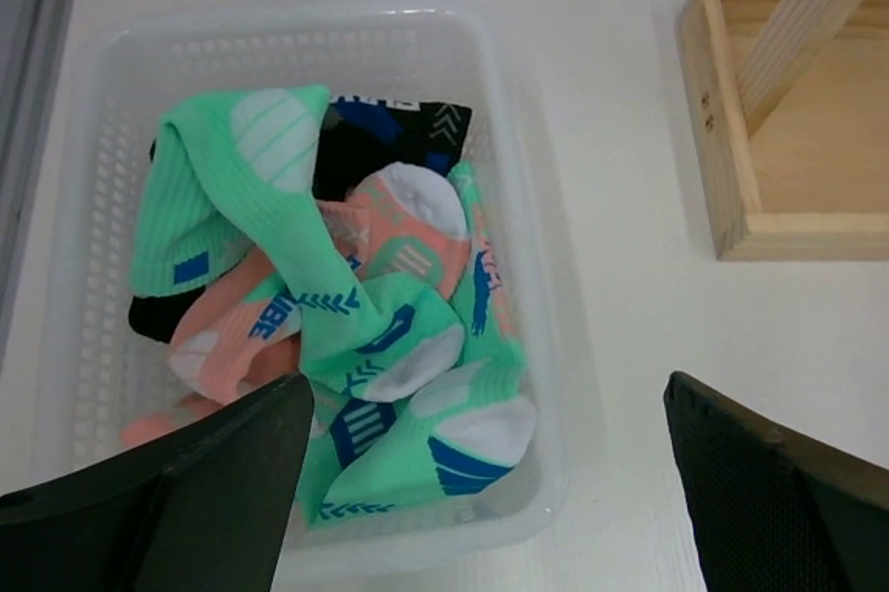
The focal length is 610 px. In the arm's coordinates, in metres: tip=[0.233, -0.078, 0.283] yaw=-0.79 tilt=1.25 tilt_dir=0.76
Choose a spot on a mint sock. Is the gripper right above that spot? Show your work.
Mint sock: pixel (458, 437)
Spot straight below the gripper: (461, 474)
Offset right in the image ≈ -0.003 m
Offset up in the image ≈ 0.017 m
Image right, in the arm's axes = (cos(yaw), sin(yaw)) = (cos(-0.79), sin(-0.79)) = (0.704, -0.710)
Image up, in the arm's axes = (-sin(yaw), cos(yaw)) = (0.710, 0.704)
Move = offset right × image right + offset up × image up = -0.003 × (0.704, -0.710) + 0.017 × (0.710, 0.704) = (0.010, 0.014) m
Goal = tip + move = (0.233, -0.078) + (0.010, 0.014) = (0.243, -0.064) m
Distance to move = √(0.010² + 0.014²) = 0.017 m
Lined up (within 0.02 m)? 0.017 < 0.02, so yes
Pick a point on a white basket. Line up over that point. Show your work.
White basket: pixel (399, 50)
Spot straight below the gripper: (461, 474)
Offset right in the image ≈ -0.049 m
Offset up in the image ≈ 0.287 m
Image right, in the arm's axes = (cos(yaw), sin(yaw)) = (cos(-0.79), sin(-0.79)) = (0.704, -0.710)
Image up, in the arm's axes = (-sin(yaw), cos(yaw)) = (0.710, 0.704)
Move = offset right × image right + offset up × image up = -0.049 × (0.704, -0.710) + 0.287 × (0.710, 0.704) = (0.169, 0.237) m
Goal = tip + move = (0.233, -0.078) + (0.169, 0.237) = (0.402, 0.159) m
Distance to move = √(0.169² + 0.237²) = 0.291 m
Lined up already (within 0.02 m)? 0.291 ≥ 0.02, so no
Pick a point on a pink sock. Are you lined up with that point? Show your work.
Pink sock: pixel (402, 220)
Spot straight below the gripper: (461, 474)
Offset right in the image ≈ -0.040 m
Offset up in the image ≈ 0.157 m
Image right, in the arm's axes = (cos(yaw), sin(yaw)) = (cos(-0.79), sin(-0.79)) = (0.704, -0.710)
Image up, in the arm's axes = (-sin(yaw), cos(yaw)) = (0.710, 0.704)
Move = offset right × image right + offset up × image up = -0.040 × (0.704, -0.710) + 0.157 × (0.710, 0.704) = (0.083, 0.139) m
Goal = tip + move = (0.233, -0.078) + (0.083, 0.139) = (0.316, 0.061) m
Distance to move = √(0.083² + 0.139²) = 0.162 m
Lined up (within 0.02 m)? 0.162 ≥ 0.02, so no
